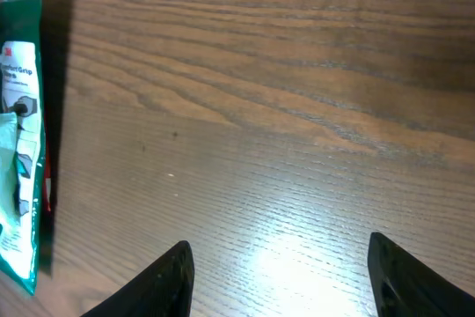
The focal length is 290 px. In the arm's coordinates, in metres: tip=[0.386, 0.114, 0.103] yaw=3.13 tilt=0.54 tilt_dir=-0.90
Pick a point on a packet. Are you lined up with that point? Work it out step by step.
Packet: pixel (18, 96)
Spot straight below the gripper: (330, 205)
Error right in the picture ≈ -0.303 m
Error up in the picture ≈ 0.089 m
Picture right, in the arm's axes = (cos(yaw), sin(yaw)) = (cos(3.13), sin(3.13)) = (-1.000, 0.012)
Picture up, in the arm's axes = (-sin(yaw), cos(yaw)) = (-0.012, -1.000)
Move = error right × picture right + error up × picture up = -0.303 × (-1.000, 0.012) + 0.089 × (-0.012, -1.000) = (0.302, -0.093) m
Target = tip + move = (0.386, 0.114) + (0.302, -0.093) = (0.688, 0.021) m
Length of the move = √(0.302² + (-0.093)²) = 0.316 m
Lined up (within 0.02 m)? 0.316 ≥ 0.02, so no
